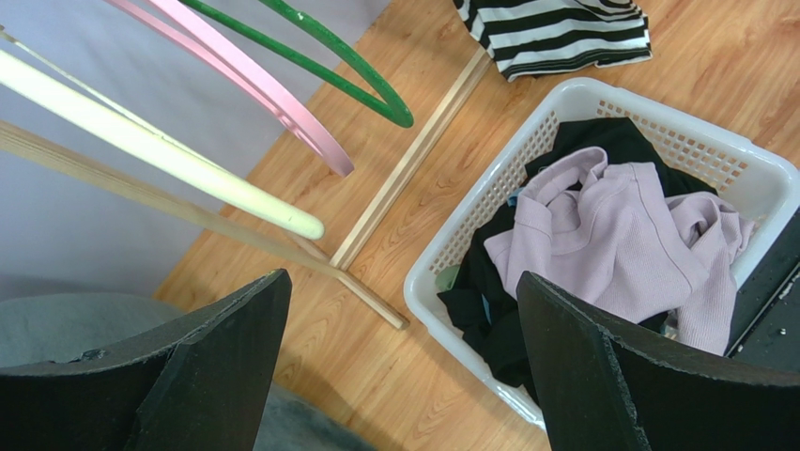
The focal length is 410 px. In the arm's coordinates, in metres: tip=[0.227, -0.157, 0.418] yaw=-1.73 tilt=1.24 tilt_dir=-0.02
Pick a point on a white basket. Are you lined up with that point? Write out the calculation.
White basket: pixel (754, 178)
Going straight down, the gripper lands at: (506, 337)
Offset right in the image ~ 0.247 m
Offset up in the image ~ 0.154 m
Image right, in the arm's axes = (cos(yaw), sin(yaw)) = (cos(-1.73), sin(-1.73)) = (-0.159, -0.987)
Image up, in the arm's axes = (-sin(yaw), cos(yaw)) = (0.987, -0.159)
Move = offset right * image right + offset up * image up = 0.247 * (-0.159, -0.987) + 0.154 * (0.987, -0.159) = (0.113, -0.268) m
Target = tip + move = (0.227, -0.157) + (0.113, -0.268) = (0.340, -0.425) m
Length of the move = sqrt(0.113**2 + (-0.268)**2) = 0.291 m
Lined up (within 0.02 m)? 0.291 >= 0.02, so no
